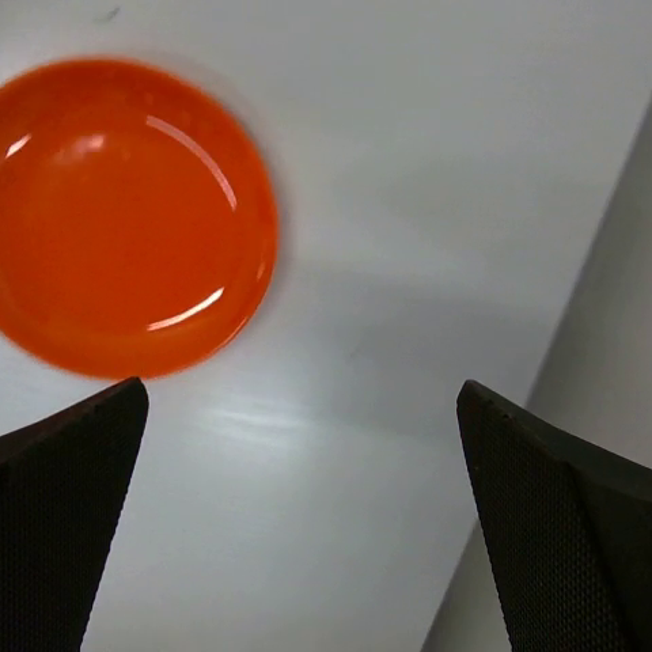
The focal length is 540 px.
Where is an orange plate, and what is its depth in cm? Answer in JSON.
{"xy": [109, 209], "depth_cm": 25.5}
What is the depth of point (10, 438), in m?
0.100
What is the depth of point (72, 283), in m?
0.262
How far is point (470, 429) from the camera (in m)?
0.135
